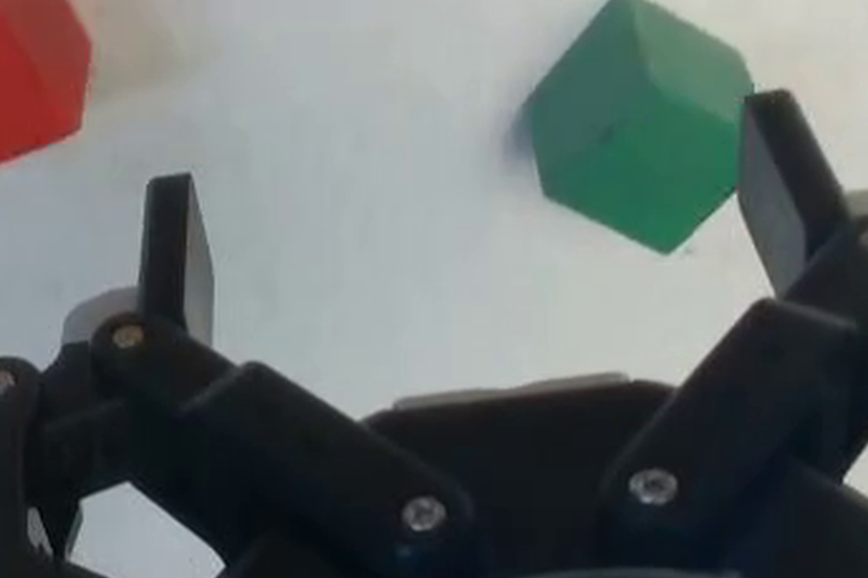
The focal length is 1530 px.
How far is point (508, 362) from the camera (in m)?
0.586
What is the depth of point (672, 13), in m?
0.474
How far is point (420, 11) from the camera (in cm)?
47.4
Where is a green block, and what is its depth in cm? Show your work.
Pixel: (634, 117)
Opposite edges: (591, 217), (695, 26)
Apparent size = sqrt((695 - 591)^2 + (217 - 26)^2) = 217 px
True size: about 6.8 cm
Depth = focal length * true size / apparent size = 1530 * 6.8 / 217 = 47.9 cm
